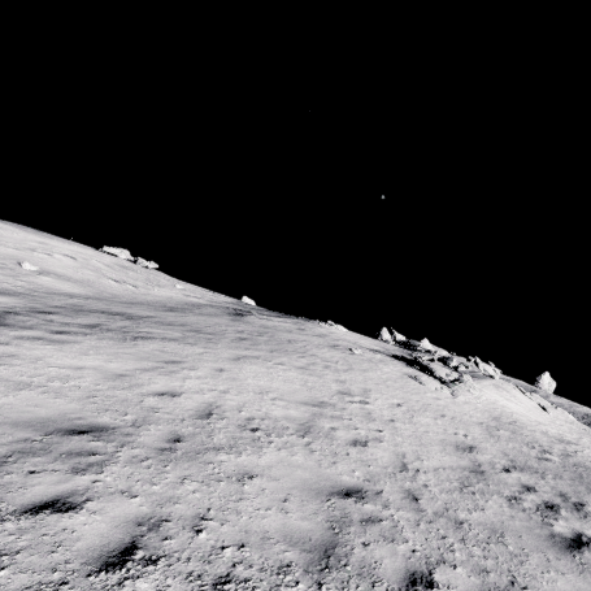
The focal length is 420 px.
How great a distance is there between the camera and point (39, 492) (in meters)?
4.83

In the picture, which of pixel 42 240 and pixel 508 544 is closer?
pixel 508 544

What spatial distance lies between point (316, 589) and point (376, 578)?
811mm

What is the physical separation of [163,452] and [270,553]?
2472mm

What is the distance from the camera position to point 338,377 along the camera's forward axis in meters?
13.5

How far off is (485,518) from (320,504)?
3129mm

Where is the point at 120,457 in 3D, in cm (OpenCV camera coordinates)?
(-237, 225, 597)

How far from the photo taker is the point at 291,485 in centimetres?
639

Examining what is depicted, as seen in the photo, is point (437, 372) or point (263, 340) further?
point (437, 372)

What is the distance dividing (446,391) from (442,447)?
574 cm

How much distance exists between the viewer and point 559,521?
7589mm

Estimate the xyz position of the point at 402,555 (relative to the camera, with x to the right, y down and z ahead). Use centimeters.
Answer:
(139, 334, 523)

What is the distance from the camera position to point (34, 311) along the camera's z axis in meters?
12.7

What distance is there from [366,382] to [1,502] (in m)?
10.8

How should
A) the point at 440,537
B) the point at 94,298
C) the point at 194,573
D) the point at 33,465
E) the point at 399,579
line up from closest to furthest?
the point at 194,573 < the point at 399,579 < the point at 33,465 < the point at 440,537 < the point at 94,298

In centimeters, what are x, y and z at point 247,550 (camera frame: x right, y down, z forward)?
(-50, 281, 465)

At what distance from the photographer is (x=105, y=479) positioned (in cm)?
536

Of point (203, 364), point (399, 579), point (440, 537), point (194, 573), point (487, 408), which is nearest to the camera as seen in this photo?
point (194, 573)

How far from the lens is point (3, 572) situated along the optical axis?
3.69 m

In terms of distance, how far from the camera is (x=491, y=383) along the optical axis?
65.7ft

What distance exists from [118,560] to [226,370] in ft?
23.4

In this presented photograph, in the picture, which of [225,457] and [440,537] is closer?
[440,537]

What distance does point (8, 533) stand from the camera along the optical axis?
163 inches
